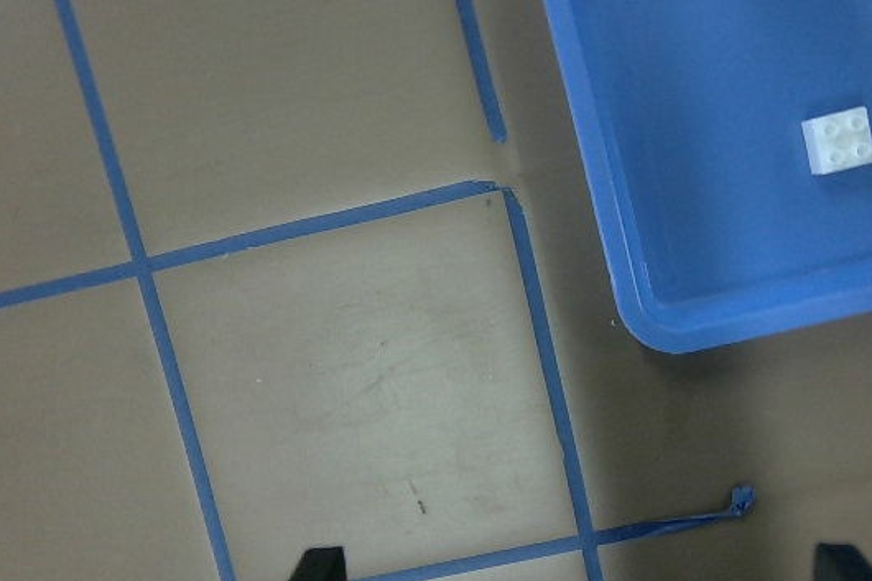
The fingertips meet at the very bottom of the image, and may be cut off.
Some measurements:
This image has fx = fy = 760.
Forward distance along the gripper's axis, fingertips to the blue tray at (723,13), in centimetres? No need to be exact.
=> That'd be 33 cm.
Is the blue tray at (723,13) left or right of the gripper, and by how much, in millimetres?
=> 106 mm right, approximately.
